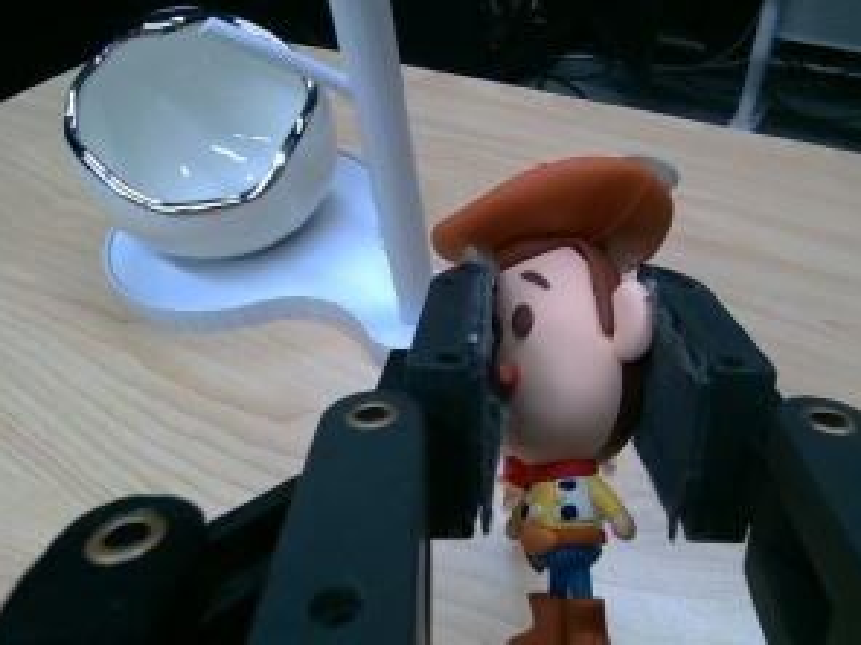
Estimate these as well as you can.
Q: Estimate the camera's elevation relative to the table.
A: It's 241mm up.
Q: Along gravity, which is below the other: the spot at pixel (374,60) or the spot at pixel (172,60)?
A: It's the spot at pixel (172,60).
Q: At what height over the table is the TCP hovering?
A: The drop is 158mm.
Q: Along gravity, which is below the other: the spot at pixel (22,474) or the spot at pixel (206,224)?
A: It's the spot at pixel (22,474).
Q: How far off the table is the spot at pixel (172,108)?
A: Its height is 75mm.
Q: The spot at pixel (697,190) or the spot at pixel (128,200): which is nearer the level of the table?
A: It's the spot at pixel (697,190).
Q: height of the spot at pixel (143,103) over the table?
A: Its height is 84mm.
